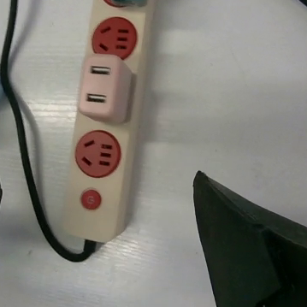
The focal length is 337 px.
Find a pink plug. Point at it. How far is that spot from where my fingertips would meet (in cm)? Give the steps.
Where the fingertips would meet: pixel (94, 183), depth ≈ 14.9 cm
Pink plug: pixel (105, 87), depth ≈ 22.5 cm
Ahead = object depth - fingertip depth = 22.5 - 14.9 = 7.6 cm
Right of the fingertips ≈ 0.5 cm
Down from the fingertips ≈ -5.4 cm
Distance = √(ahead² + right² + down²) = √(7.6² + 0.5² + (-5.4)²) = 9.3 cm
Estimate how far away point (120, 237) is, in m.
0.28
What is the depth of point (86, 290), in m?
0.28
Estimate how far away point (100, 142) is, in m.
0.26
